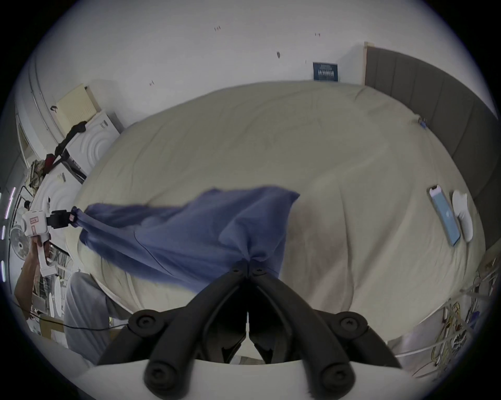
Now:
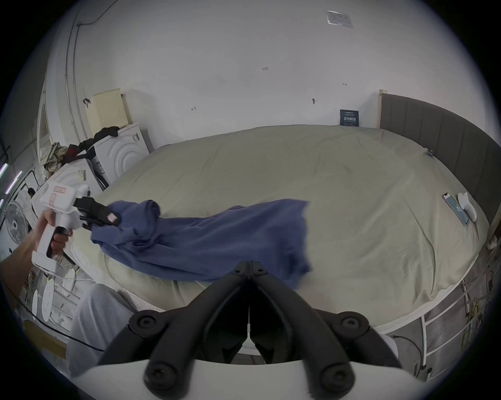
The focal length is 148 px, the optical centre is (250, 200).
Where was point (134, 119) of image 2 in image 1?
[101, 106]
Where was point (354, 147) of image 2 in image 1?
[305, 106]
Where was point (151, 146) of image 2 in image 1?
[122, 126]
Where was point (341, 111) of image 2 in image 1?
[315, 64]
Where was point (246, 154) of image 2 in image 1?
[177, 132]
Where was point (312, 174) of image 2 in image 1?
[217, 154]
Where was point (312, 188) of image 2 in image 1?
[204, 177]
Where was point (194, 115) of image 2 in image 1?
[153, 89]
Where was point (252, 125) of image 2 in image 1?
[211, 89]
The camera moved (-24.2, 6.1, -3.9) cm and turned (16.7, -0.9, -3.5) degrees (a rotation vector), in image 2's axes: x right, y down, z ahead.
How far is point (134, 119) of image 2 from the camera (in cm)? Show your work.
Same point in image 1: (101, 106)
Lens distortion: too large to triangulate
Depth by eye ≈ 114.0 cm
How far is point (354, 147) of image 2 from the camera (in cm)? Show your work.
Same point in image 1: (305, 106)
Lens distortion: too large to triangulate
Depth by eye ≈ 50.4 cm
